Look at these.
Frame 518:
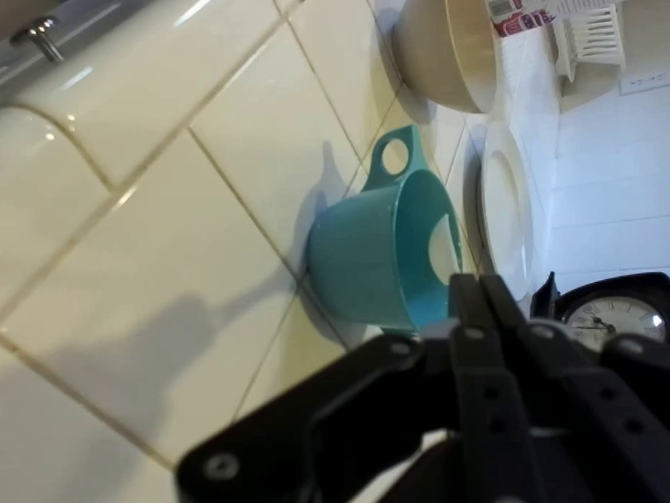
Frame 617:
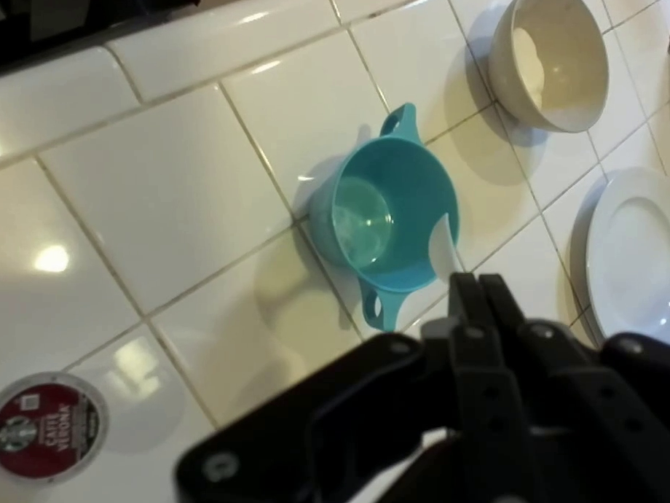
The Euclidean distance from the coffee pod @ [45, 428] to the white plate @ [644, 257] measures 55.2 cm.
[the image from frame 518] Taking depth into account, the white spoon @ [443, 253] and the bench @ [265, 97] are 14.4 cm apart.
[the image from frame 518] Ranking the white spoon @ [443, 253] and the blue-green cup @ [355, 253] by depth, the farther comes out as the white spoon.
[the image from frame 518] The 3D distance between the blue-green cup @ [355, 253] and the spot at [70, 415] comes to 14.1 cm.
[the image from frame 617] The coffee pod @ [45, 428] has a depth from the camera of 24.7 cm.
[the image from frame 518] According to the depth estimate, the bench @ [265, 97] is 28.2 cm from the camera.
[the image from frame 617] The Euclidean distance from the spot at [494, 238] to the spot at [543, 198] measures 7.9 cm.
